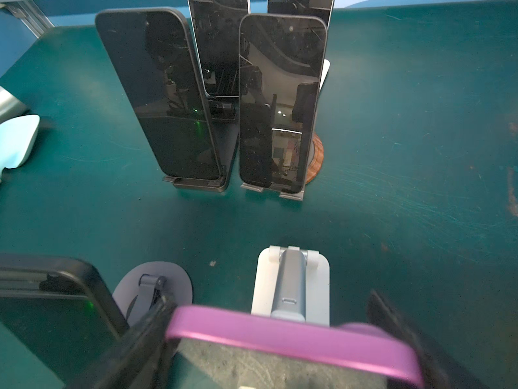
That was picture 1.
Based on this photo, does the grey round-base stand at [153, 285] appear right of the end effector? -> nope
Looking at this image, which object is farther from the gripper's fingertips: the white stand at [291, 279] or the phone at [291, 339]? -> the white stand
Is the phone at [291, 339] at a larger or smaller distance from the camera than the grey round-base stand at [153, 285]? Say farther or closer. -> closer
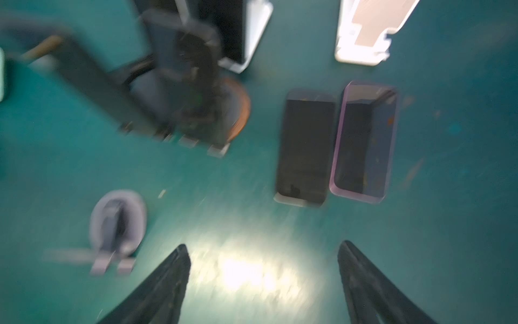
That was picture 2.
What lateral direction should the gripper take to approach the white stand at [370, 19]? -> right
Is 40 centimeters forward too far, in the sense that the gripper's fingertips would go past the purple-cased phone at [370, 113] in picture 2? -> yep
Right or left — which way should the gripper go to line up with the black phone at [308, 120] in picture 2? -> right
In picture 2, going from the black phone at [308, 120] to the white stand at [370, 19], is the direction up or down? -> up
